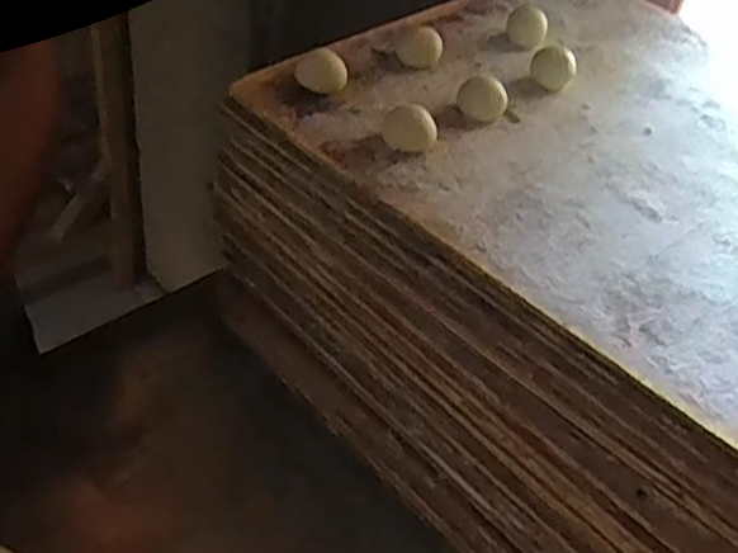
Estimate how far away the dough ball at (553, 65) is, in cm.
56.9
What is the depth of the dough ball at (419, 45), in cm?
56.6
